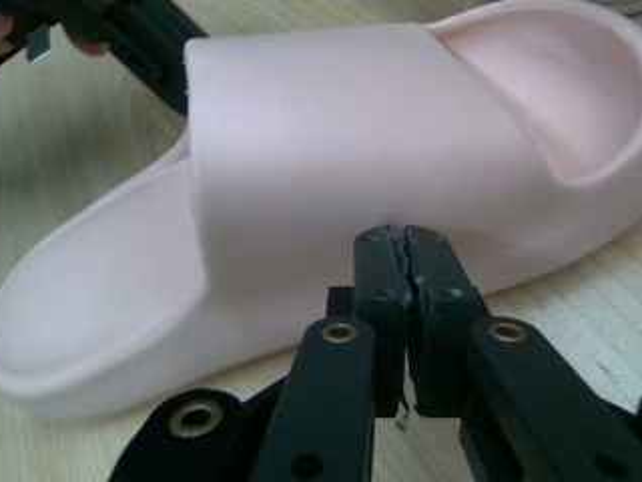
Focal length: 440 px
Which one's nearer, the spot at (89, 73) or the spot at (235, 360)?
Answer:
the spot at (235, 360)
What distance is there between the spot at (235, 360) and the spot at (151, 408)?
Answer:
4.6 cm
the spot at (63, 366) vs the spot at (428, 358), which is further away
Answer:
the spot at (63, 366)
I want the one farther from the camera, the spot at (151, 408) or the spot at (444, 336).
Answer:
the spot at (151, 408)
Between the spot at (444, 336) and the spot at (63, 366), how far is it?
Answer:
13.7 cm
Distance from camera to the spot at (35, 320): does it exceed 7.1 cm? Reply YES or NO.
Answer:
YES
